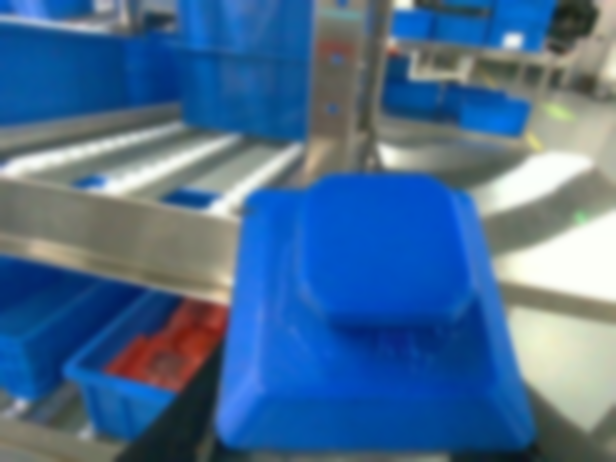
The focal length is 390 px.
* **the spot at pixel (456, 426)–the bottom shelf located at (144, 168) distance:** 56 cm
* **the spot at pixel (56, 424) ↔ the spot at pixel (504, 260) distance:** 86 cm
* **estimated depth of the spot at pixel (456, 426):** 6 cm
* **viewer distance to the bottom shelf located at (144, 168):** 54 cm
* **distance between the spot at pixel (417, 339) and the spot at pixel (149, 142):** 81 cm
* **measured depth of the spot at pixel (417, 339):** 6 cm
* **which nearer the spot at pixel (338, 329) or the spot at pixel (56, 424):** the spot at pixel (338, 329)
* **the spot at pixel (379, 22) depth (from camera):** 94 cm
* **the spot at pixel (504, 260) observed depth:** 58 cm
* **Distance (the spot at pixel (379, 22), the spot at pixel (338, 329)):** 104 cm
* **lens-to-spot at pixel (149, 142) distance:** 76 cm
